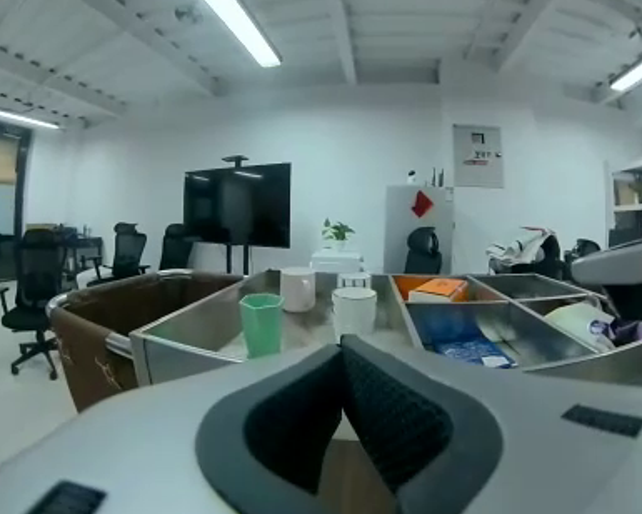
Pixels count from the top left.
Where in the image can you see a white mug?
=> <356, 307>
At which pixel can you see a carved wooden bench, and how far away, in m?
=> No carved wooden bench in this image.
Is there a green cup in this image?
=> Yes.
